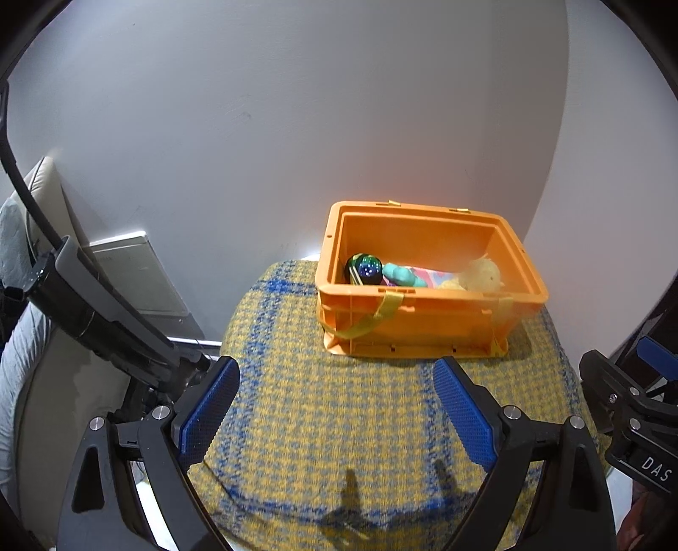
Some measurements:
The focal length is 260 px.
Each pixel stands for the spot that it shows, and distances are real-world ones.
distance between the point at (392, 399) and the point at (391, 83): 18.2 in
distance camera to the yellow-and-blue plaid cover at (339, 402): 12.3 in
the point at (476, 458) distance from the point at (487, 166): 19.2 in
